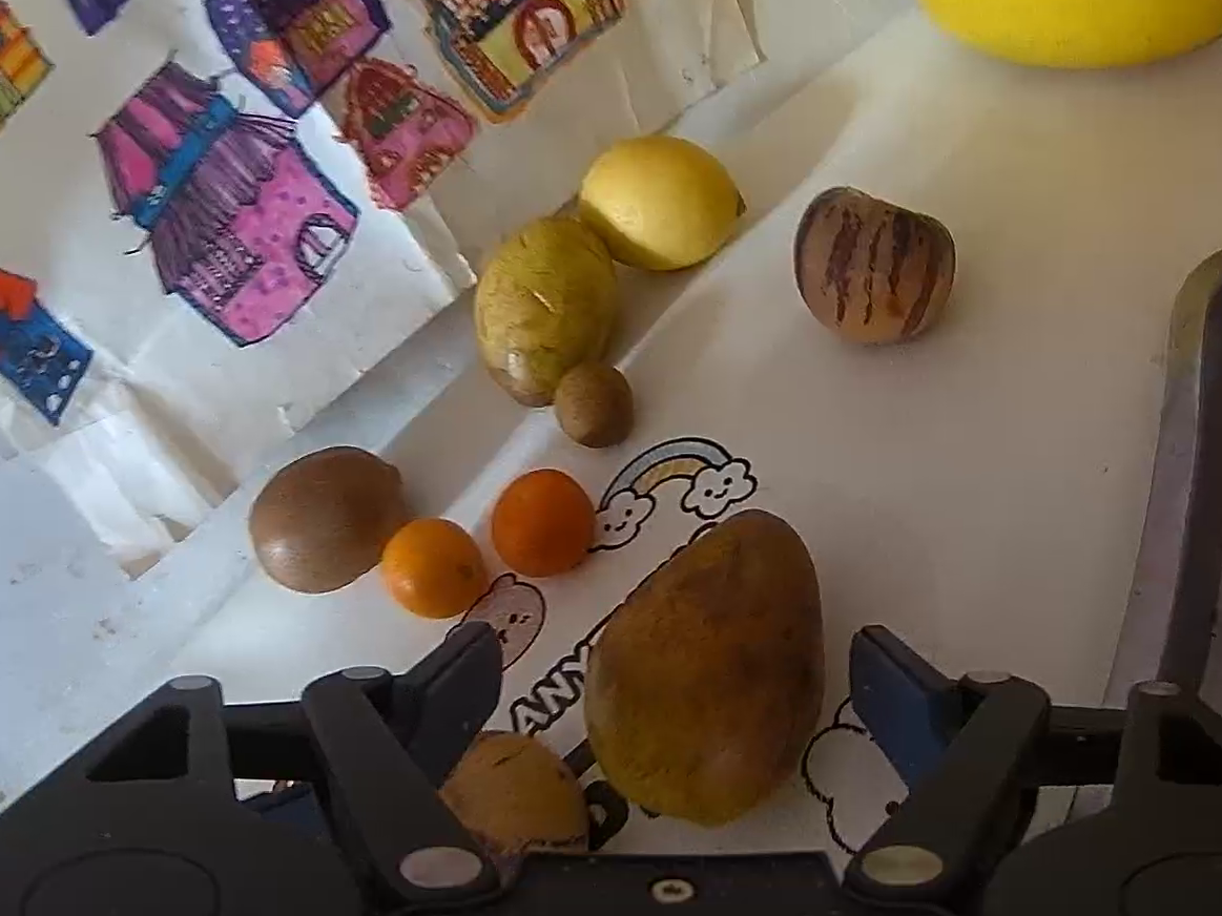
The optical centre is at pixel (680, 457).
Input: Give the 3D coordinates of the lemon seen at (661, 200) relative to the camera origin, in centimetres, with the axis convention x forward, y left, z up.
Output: (27.8, 0.4, 9.2)
